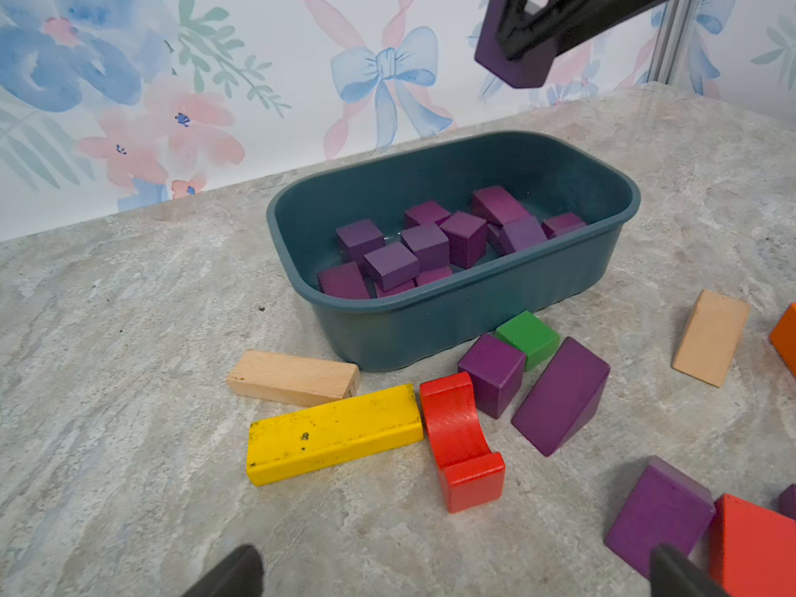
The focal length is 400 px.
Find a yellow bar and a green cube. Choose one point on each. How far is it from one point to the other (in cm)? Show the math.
Yellow bar: pixel (331, 433), depth ≈ 21.1 cm
Green cube: pixel (526, 334), depth ≈ 25.7 cm
Difference across the image ≈ 12.0 cm
Depth difference = 25.7 − 21.1 = 4.6 cm
Straight-line distance = √(difference across the image² + depth difference²) = √(12.0² + 4.6²) = 12.9 cm
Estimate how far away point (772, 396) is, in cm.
24.0
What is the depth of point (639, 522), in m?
0.178
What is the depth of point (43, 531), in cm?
19.4
